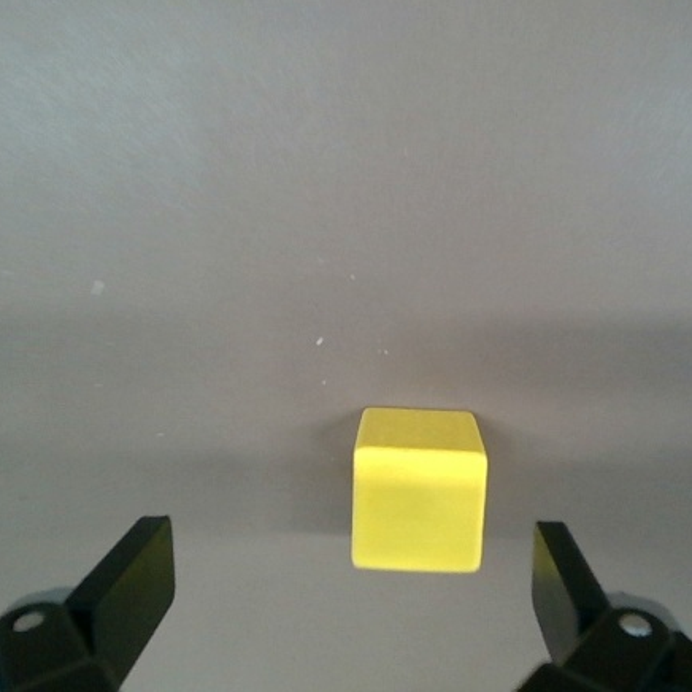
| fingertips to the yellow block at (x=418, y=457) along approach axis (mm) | 57 |
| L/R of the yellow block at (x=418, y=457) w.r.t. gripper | right |
